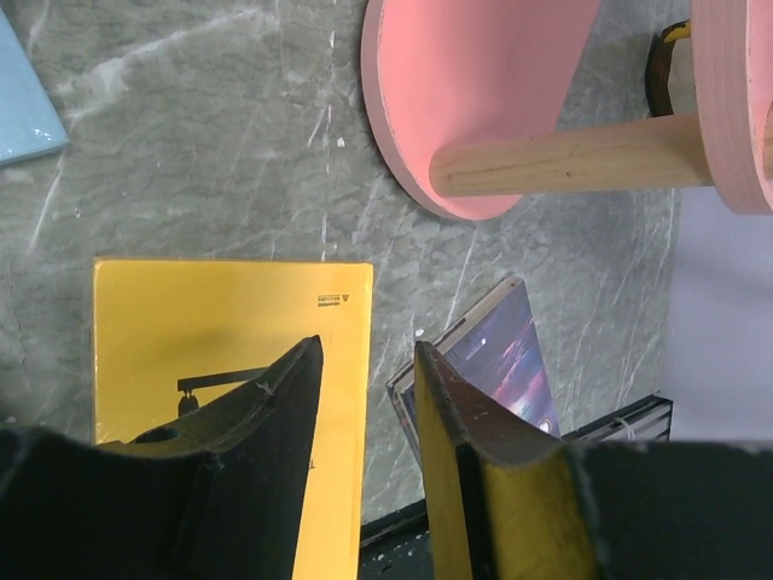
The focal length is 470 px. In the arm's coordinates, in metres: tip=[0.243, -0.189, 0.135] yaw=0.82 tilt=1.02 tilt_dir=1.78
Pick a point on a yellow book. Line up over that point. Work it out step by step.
Yellow book: at (175, 320)
Going straight down, the gripper lands at: (220, 311)
Gap right in the picture: about -0.021 m
Gap up in the picture: about -0.003 m
Picture right, in the arm's axes = (cos(yaw), sin(yaw)) = (cos(0.82), sin(0.82)) = (0.682, 0.731)
Picture up, in the arm's axes = (-sin(yaw), cos(yaw)) = (-0.731, 0.682)
Move = gap right * picture right + gap up * picture up = -0.021 * (0.682, 0.731) + (-0.003) * (-0.731, 0.682) = (-0.012, -0.017) m
Target = tip + move = (0.243, -0.189) + (-0.012, -0.017) = (0.231, -0.206) m
Length of the move = sqrt((-0.012)^2 + (-0.017)^2) = 0.021 m
Already lined up (within 0.02 m)? 0.021 >= 0.02, so no
